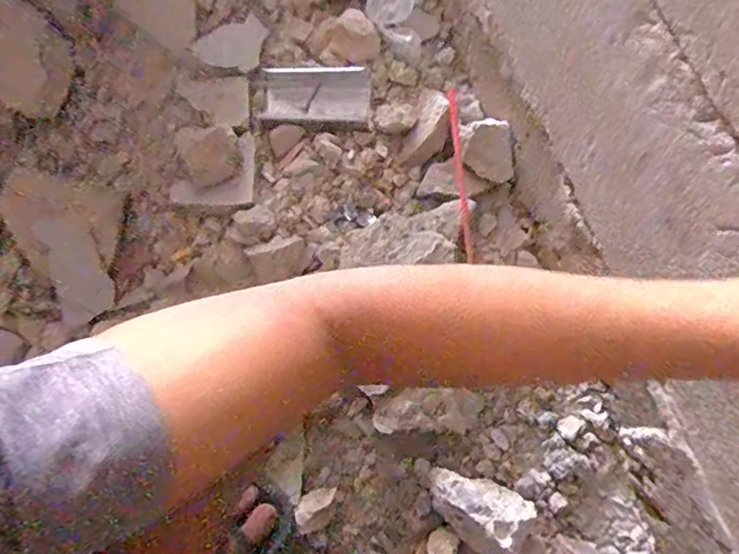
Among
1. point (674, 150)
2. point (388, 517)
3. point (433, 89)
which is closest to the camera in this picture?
point (674, 150)

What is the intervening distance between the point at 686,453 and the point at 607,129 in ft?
0.966

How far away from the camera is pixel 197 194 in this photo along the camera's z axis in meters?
0.709

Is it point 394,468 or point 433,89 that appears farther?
point 433,89

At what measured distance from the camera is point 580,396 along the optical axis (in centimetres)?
65.8

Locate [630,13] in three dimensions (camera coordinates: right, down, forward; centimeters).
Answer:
(19.4, -19.6, 41.4)

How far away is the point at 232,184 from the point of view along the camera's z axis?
27.69 inches

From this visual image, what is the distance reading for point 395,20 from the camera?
75.5 cm

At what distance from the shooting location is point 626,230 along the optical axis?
50.3cm

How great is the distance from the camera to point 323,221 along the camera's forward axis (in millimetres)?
694

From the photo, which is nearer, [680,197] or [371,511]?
[680,197]

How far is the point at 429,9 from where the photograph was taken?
755 mm

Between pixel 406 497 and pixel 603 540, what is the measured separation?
8.86 inches

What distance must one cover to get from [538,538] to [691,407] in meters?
0.247

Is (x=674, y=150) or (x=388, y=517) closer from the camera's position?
(x=674, y=150)

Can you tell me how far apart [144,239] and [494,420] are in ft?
1.594

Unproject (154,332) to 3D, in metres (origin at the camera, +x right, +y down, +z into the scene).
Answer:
(-0.095, 0.025, 0.247)

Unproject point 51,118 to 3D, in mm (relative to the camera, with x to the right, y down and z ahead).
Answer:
(-391, -195, 686)

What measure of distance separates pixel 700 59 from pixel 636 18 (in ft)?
0.231

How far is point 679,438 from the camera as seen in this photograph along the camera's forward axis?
19.70 inches

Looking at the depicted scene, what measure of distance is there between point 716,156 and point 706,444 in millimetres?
249

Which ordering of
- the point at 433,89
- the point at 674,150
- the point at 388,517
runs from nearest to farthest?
the point at 674,150
the point at 388,517
the point at 433,89

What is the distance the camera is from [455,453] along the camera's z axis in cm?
64.4
